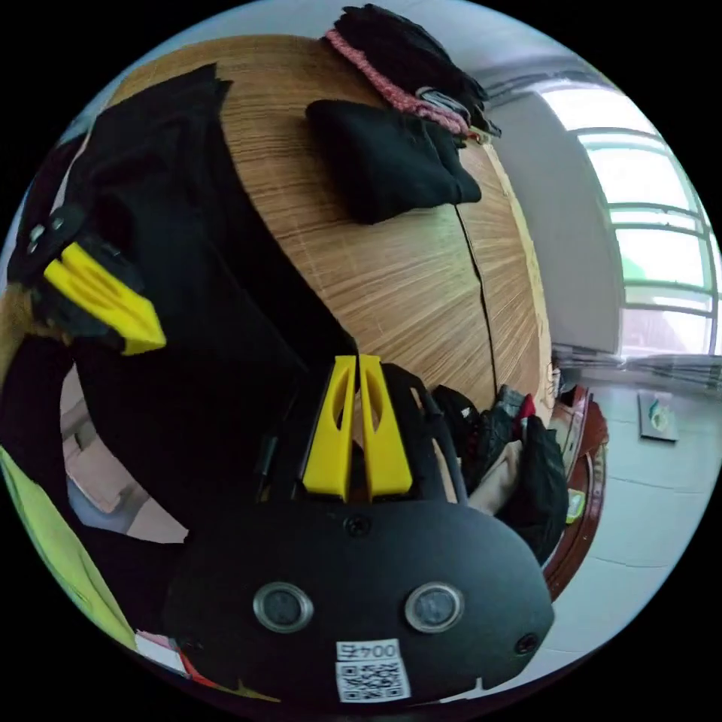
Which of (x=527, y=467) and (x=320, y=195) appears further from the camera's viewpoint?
(x=527, y=467)

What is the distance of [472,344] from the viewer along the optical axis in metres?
0.517

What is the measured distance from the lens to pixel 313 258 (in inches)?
10.68

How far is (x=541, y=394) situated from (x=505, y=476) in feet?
3.519

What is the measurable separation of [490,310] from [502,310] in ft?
0.364

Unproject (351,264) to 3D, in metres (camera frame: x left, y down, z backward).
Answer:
(0.018, -0.161, -0.305)

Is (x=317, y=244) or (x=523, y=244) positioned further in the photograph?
(x=523, y=244)

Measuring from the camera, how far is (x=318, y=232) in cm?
26.8

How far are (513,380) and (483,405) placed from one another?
0.281m

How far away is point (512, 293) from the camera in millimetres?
681

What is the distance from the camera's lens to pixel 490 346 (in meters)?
0.582

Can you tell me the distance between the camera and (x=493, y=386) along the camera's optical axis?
620mm

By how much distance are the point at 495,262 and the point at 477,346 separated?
334 mm

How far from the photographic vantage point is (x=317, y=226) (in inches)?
10.47

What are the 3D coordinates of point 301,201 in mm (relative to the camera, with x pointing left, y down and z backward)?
(90, -243, -246)

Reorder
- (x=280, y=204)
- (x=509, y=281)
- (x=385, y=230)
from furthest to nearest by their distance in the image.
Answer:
(x=509, y=281) > (x=385, y=230) > (x=280, y=204)

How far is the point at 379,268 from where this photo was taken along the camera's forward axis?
0.334 metres

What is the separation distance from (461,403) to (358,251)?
0.395 metres

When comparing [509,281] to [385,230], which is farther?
[509,281]

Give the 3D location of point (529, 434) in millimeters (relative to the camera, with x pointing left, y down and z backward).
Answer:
(-495, 198, -496)

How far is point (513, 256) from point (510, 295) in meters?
0.218

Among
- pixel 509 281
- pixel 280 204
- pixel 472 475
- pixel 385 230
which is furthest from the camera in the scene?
pixel 509 281

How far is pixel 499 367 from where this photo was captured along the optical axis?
636 mm
